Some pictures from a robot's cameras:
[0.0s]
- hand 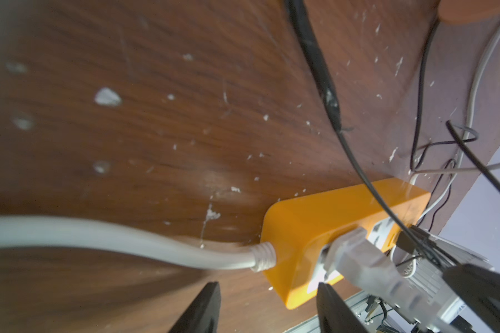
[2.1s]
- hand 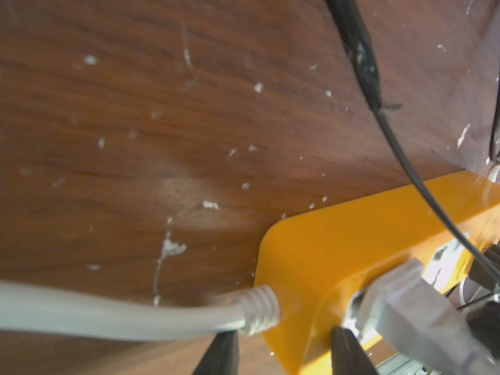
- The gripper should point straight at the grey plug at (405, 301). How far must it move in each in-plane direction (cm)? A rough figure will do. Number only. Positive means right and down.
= [4, -1]
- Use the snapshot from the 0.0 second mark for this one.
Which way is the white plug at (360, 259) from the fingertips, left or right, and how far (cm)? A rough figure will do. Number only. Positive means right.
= 5
